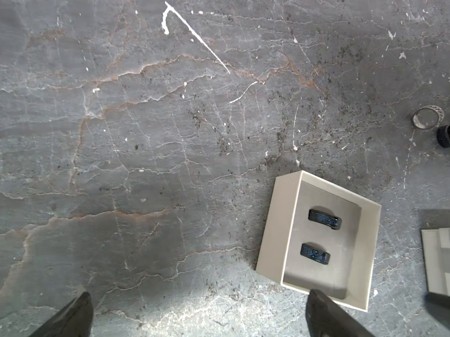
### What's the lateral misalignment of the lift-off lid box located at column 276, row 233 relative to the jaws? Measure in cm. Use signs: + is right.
5.5

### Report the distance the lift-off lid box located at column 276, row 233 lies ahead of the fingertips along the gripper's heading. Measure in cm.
6.2

